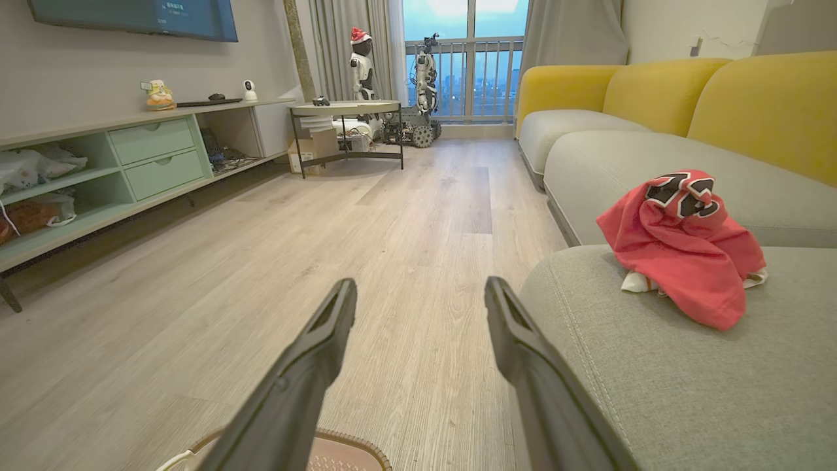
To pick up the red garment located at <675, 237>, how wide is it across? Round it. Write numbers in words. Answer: eleven centimetres
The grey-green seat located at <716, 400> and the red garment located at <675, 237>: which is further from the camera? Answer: the red garment
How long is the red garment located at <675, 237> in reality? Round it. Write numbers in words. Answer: sixteen centimetres
